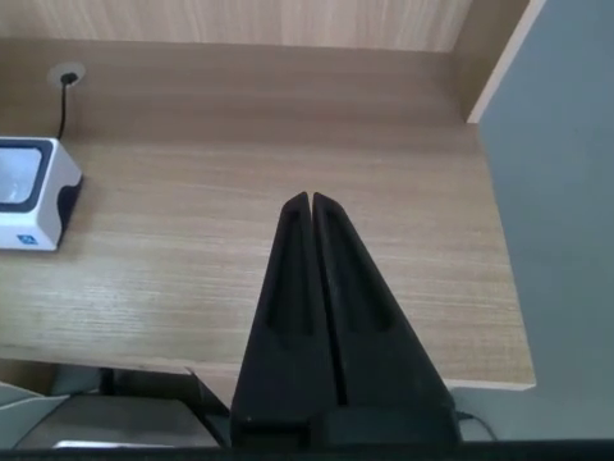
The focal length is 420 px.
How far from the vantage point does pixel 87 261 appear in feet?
1.437

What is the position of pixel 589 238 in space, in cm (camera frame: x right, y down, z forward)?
(85.0, 2.5, 133.3)

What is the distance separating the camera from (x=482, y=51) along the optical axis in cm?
53.8

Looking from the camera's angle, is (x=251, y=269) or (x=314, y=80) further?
(x=314, y=80)

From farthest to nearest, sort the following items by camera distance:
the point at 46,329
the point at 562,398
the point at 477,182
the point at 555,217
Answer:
the point at 555,217 > the point at 562,398 > the point at 477,182 > the point at 46,329

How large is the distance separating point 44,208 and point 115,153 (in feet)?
0.413

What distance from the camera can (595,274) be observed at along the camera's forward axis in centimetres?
127.1

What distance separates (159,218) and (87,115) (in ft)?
0.658

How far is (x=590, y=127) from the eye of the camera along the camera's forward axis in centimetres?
157.5

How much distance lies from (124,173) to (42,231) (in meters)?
0.120

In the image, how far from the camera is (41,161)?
1.402ft

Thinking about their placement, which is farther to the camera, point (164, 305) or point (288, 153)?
point (288, 153)

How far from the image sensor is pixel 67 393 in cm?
98.7

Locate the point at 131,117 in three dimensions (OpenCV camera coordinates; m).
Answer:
(-0.236, -0.152, 0.544)

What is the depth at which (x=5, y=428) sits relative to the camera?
945 millimetres

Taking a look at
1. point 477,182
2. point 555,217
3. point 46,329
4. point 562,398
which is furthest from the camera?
point 555,217

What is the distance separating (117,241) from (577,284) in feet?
4.165

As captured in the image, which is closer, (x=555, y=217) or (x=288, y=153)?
(x=288, y=153)

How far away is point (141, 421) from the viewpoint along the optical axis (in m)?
0.937

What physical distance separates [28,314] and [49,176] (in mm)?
146

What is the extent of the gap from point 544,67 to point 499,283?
161.8cm

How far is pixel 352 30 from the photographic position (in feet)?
1.939

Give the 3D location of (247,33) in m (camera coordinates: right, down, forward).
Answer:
(-0.087, -0.286, 0.602)
